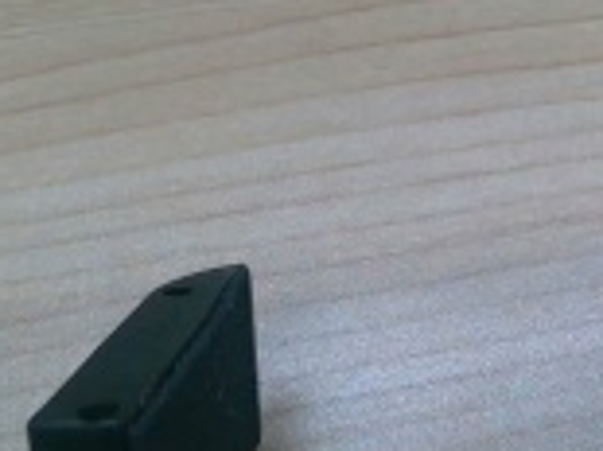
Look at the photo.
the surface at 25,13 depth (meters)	0.156
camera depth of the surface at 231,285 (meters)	0.088
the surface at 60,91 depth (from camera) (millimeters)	145
